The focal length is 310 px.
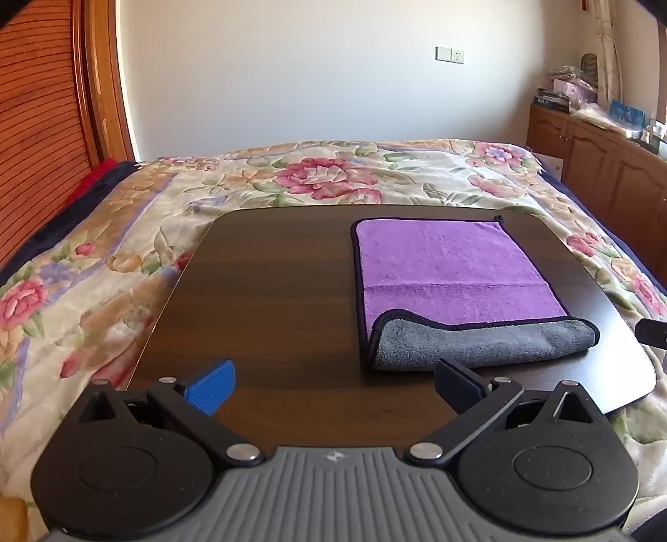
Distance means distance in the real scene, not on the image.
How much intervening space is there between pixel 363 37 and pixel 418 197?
4.149 feet

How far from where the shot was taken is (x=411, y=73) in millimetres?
1338

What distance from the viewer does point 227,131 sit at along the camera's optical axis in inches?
59.28

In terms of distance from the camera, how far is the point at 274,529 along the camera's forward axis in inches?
1.50

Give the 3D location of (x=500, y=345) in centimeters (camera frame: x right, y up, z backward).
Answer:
(16.5, -5.7, -28.2)

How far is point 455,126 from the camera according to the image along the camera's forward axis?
151.8 centimetres

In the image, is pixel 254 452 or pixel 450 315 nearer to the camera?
pixel 254 452

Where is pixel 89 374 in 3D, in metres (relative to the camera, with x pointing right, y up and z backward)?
(-0.305, -0.105, -0.280)

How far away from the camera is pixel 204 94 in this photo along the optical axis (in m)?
1.35

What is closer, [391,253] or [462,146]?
[391,253]

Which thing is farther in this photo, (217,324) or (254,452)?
(217,324)

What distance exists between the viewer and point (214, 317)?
13.55 inches

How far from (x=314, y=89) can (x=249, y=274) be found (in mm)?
1426

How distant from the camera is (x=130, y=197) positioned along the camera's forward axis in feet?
1.99

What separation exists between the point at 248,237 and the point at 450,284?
315mm

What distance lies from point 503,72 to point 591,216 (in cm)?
127.0

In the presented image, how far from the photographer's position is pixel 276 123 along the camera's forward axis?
1.50m

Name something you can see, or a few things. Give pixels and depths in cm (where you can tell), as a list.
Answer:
- wooden headboard [38, 125]
- purple towel [455, 267]: 40.7 cm
- dark wooden table [271, 300]: 36.6 cm
- floral quilt [325, 175]: 74.8 cm
- white wall [334, 84]: 138.0 cm
